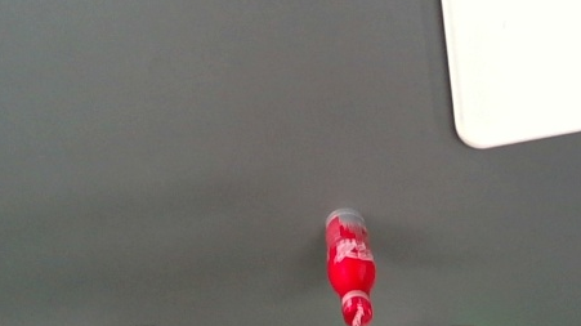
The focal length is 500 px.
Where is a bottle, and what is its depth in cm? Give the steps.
Location: (352, 268)
Edges: (327, 270), (375, 268)
Span in pixels = √((375 − 327)² + (270 − 268)²) = 48 px
True span ≈ 5.0 cm
Distance = focal length × true span ÷ span in pixels = 500 × 5.0 ÷ 48 = 52.1 cm
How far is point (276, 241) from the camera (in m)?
0.635
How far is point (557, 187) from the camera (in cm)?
62.4
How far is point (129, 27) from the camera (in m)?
0.542
